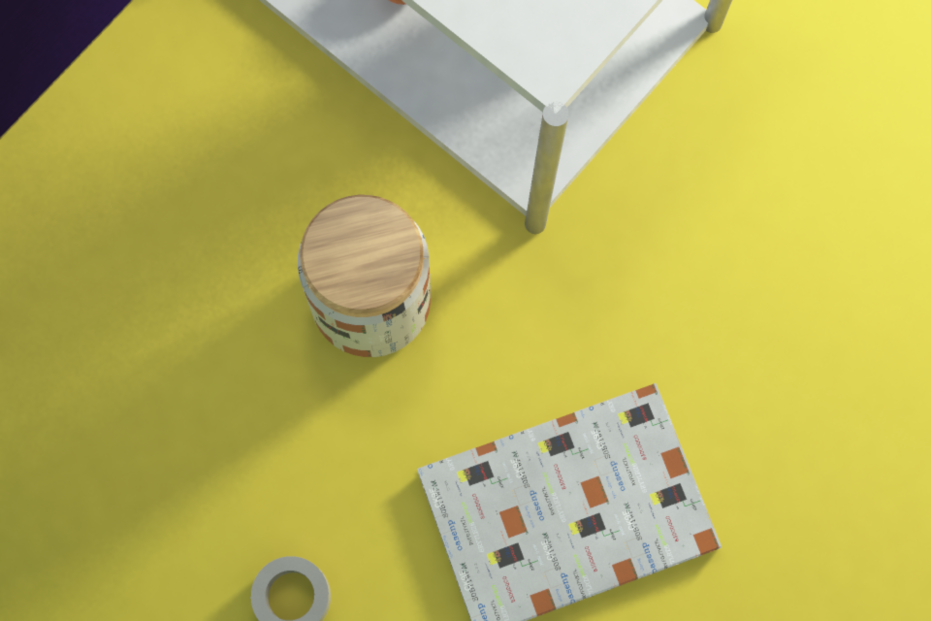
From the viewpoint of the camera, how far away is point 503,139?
3.480ft

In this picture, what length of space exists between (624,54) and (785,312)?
216mm

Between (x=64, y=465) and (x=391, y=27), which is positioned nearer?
(x=64, y=465)

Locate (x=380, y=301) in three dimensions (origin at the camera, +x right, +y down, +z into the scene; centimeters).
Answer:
(-5.2, -0.6, 92.1)

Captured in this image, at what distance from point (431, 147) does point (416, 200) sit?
0.135ft

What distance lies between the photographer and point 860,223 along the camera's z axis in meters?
1.061

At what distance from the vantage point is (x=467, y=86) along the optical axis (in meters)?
1.070

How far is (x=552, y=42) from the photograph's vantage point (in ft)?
2.846

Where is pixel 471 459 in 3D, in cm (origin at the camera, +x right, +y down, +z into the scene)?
(0.4, 9.9, 100.3)

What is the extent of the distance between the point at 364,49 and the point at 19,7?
74.4 cm

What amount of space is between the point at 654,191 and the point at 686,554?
0.256 m

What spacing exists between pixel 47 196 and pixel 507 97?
1.087ft

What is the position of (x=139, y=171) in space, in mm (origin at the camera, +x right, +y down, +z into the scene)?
(-230, -98, 1064)

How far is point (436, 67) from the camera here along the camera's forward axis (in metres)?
1.073

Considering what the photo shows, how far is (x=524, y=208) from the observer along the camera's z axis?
3.439 ft

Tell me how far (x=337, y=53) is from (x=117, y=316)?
24.2 centimetres

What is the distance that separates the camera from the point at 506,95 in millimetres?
1069

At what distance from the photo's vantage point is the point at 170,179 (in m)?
1.063

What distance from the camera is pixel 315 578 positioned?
0.978 metres

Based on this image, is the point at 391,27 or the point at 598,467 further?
the point at 391,27
